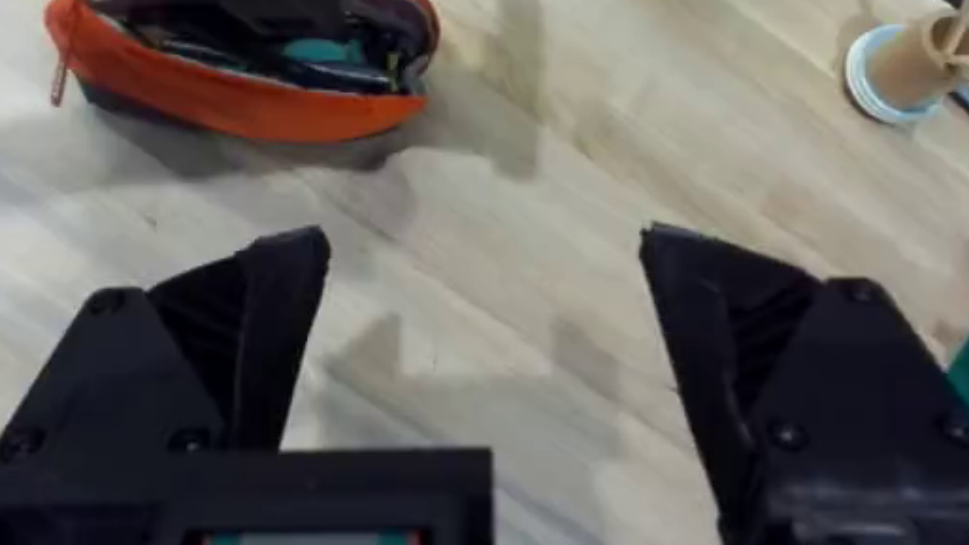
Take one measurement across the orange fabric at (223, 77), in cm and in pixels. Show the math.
Physical span ≈ 19.3 cm
Opposite edges: (47, 8), (368, 134)
Apparent span = √((368 − 47)² + (134 − 8)²) = 345 px
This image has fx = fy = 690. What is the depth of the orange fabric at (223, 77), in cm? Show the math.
Distance = focal length × physical span ÷ apparent span = 690 × 19.3 ÷ 345 = 38.6 cm
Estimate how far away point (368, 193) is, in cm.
47.2
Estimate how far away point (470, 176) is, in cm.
48.8
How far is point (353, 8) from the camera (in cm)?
44.5
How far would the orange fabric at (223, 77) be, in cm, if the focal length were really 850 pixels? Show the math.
Distance = focal length × physical span ÷ apparent span = 850 × 19.3 ÷ 345 = 47.6 cm
